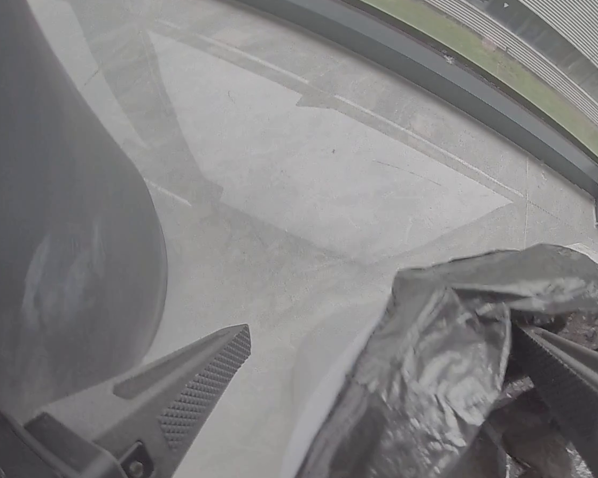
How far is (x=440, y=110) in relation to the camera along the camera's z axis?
1.370 feet

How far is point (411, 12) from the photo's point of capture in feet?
1.20

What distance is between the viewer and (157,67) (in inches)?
14.99

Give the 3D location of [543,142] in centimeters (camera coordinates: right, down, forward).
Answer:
(47.8, -18.2, 38.4)

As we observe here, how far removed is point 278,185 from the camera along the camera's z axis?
1.189 feet

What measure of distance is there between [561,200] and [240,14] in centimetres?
75.9

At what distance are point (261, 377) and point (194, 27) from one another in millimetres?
542

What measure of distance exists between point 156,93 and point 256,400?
42.8cm

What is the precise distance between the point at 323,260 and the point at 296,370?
135 millimetres

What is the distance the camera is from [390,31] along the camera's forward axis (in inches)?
15.34

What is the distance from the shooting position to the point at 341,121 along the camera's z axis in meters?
0.39

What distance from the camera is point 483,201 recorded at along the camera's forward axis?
39.1 cm

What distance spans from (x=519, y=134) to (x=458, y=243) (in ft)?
0.93

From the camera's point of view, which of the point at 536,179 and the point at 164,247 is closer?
the point at 164,247

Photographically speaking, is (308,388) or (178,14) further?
(178,14)

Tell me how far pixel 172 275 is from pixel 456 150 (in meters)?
0.46

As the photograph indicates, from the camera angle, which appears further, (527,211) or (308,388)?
(527,211)

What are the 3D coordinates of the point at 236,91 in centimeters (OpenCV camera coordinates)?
(-10.3, -21.3, 38.4)

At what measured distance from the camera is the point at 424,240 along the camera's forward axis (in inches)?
14.53

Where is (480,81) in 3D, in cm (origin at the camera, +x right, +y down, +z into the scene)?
(33.2, -29.7, 39.1)

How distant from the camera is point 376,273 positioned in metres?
0.35
